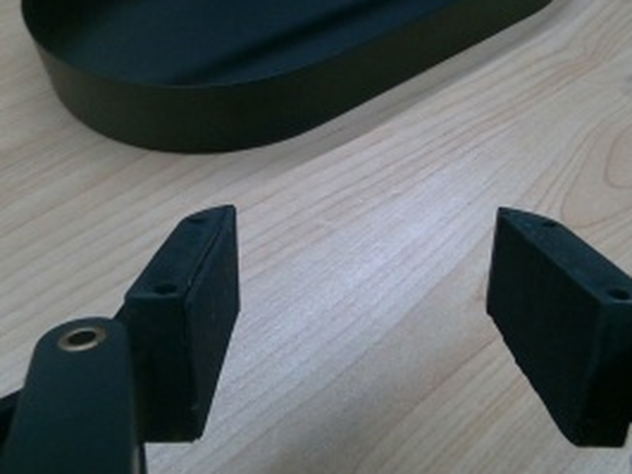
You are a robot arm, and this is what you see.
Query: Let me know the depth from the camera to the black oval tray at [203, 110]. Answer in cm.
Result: 17.8 centimeters
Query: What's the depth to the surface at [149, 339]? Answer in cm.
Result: 7.1 centimeters
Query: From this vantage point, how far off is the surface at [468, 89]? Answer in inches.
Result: 8.7 inches
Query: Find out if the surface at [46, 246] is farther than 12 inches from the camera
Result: No
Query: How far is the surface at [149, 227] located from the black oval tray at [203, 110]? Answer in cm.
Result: 4.4 centimeters
